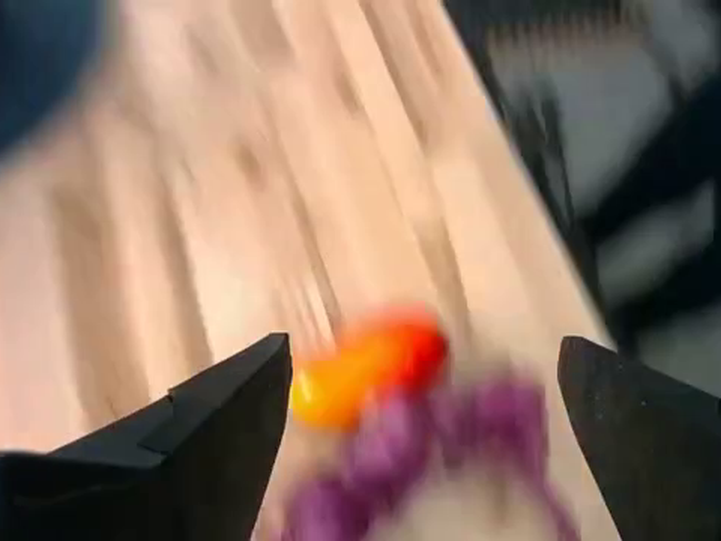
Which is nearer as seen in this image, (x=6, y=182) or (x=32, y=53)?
(x=6, y=182)

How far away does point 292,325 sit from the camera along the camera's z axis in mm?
383

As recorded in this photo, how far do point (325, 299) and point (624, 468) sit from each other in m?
0.326

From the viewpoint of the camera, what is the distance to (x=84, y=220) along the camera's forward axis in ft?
1.271

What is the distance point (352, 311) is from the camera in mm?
396

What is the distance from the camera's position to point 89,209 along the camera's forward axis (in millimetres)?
392

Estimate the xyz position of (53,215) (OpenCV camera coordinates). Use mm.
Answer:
(-234, -42, 384)

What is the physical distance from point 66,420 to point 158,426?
0.321m

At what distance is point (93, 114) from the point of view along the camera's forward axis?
42.6 centimetres

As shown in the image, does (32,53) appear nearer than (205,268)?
No

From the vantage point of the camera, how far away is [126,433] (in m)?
0.065

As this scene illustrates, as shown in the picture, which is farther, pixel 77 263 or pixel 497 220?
pixel 497 220

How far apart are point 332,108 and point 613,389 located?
438 mm

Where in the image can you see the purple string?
(433, 436)

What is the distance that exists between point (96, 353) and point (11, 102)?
0.755 feet

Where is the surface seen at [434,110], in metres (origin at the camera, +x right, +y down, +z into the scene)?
(0.078, -0.166, 0.501)

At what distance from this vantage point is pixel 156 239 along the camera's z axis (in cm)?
39.2

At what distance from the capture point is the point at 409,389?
1.070ft
